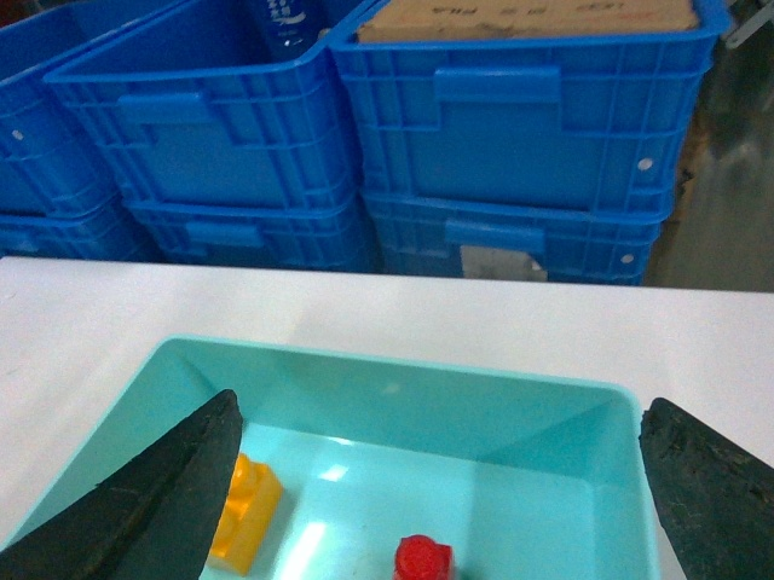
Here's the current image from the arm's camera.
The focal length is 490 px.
remaining TCP advance to the red block = 0.077 m.
